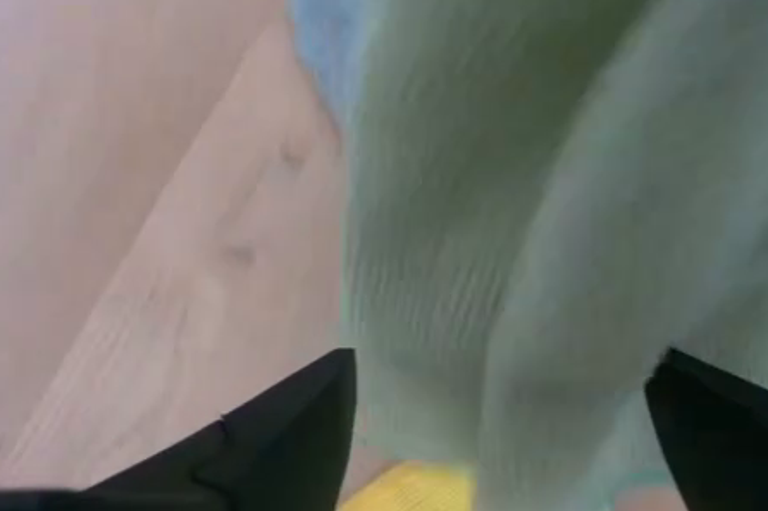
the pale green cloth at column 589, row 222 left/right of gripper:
right
